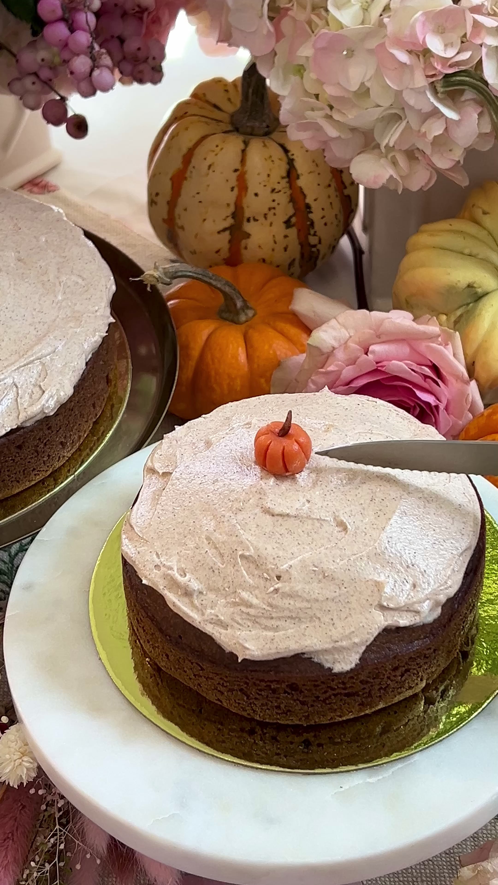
Looking at the picture, what's the actual width of the small orange pumpkin at pixel 229,331, in inches? Tell me briefly.
The small orange pumpkin at pixel 229,331: about 3.4 inches.
Which is the closer of the two, the pink rose or the striped white and orange pumpkin at pixel 244,183? Tell me briefly.
I'd say the pink rose.
To pick up the striped white and orange pumpkin at pixel 244,183, how wide is it across, in inches? Tell me briefly.
I'd say 4.8 inches.
Can u tell how long the pink rose is
Report lengths in inches. Tell me briefly.
Roughly 4.0 inches.
